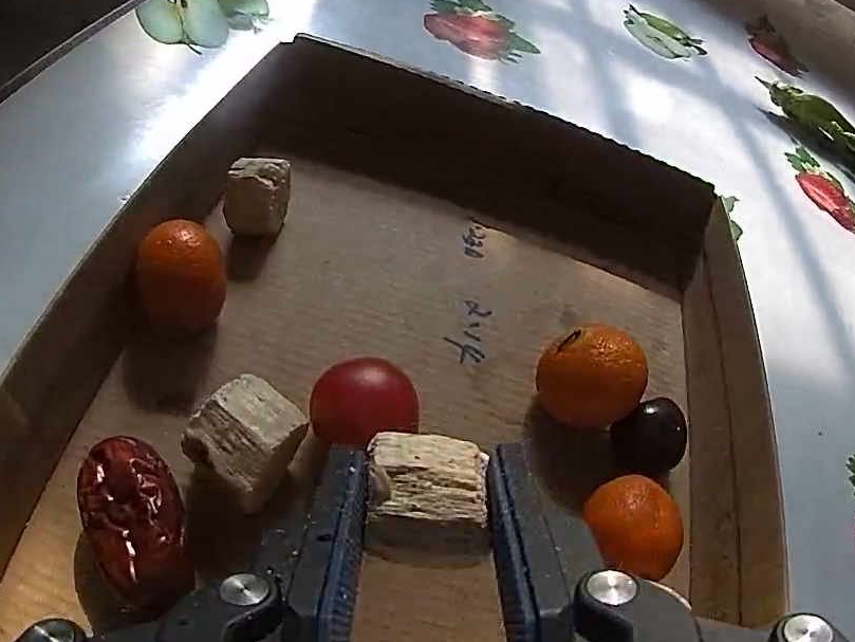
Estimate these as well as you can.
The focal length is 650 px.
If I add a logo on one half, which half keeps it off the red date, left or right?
Right
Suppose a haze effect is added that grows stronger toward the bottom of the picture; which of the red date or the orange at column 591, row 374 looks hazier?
The red date
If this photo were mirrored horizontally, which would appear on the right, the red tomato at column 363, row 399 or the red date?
The red date
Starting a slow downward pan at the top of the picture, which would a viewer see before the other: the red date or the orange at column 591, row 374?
The orange
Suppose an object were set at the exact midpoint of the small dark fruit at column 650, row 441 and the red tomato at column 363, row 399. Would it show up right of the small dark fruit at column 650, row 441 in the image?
No
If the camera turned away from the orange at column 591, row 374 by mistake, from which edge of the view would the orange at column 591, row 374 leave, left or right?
Right
